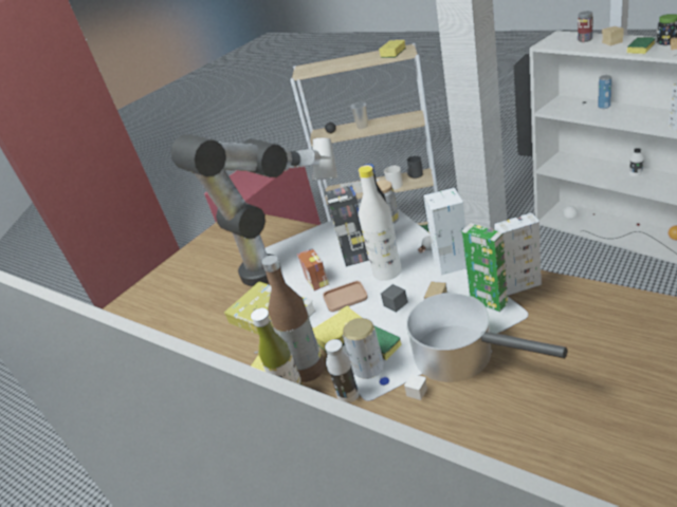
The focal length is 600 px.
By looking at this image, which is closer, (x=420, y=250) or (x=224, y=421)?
(x=224, y=421)

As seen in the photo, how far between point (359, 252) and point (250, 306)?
0.315m

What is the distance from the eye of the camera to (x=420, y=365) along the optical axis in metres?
1.218

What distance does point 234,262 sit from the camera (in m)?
1.740

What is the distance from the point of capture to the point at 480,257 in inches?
49.93

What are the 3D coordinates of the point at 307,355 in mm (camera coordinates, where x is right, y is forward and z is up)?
(-64, 1249, -212)

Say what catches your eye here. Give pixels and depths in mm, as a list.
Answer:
- bottle (274, 350): 1160 mm
- box (486, 266): 1273 mm
- tray (345, 296): 1491 mm

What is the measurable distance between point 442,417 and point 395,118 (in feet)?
6.165

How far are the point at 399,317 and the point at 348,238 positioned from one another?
0.273 m

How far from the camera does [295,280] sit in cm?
159.8

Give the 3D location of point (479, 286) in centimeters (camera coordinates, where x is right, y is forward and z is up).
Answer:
(31.7, 132.3, -7.5)

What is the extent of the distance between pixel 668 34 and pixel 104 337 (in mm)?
2174

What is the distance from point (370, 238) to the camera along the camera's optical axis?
1.444 m

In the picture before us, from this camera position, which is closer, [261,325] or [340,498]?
[340,498]

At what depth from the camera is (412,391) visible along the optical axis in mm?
1175

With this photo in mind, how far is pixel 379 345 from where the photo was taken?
50.68 inches

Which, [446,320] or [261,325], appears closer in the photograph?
[261,325]

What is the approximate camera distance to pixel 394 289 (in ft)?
4.604
